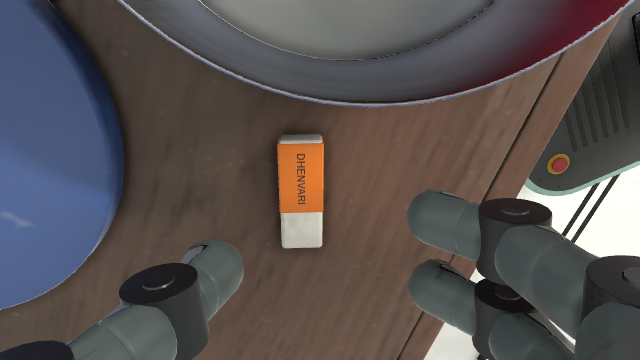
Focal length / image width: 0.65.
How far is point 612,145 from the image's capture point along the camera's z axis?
895 mm

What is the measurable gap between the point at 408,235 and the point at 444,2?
12.4cm

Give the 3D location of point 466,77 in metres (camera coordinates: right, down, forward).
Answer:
(0.047, -0.033, 0.134)

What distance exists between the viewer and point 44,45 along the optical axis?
17.6 centimetres

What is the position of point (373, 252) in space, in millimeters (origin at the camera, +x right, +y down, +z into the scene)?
(31, 42, 247)

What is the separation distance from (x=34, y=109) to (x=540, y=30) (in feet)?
0.67

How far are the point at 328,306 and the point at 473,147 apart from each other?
0.13m

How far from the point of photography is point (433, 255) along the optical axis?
24.9 cm

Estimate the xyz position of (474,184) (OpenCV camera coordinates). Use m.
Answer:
(0.085, 0.002, 0.231)

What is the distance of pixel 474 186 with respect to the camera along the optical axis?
23.2 cm

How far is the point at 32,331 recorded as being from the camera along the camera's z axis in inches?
10.17

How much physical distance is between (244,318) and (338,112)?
5.58 inches

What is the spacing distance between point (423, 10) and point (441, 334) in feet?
4.67

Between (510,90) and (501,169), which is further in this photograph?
(501,169)

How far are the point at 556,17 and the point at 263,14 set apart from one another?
115 mm

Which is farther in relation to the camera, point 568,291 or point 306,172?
point 306,172

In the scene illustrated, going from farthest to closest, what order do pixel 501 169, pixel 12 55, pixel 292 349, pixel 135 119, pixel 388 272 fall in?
pixel 292 349, pixel 388 272, pixel 501 169, pixel 135 119, pixel 12 55

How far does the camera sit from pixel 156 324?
0.301 feet

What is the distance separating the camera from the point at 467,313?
0.361ft

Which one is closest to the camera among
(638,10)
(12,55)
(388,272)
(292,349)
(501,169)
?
(12,55)

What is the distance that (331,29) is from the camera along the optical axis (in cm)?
19.1

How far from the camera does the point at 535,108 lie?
218mm
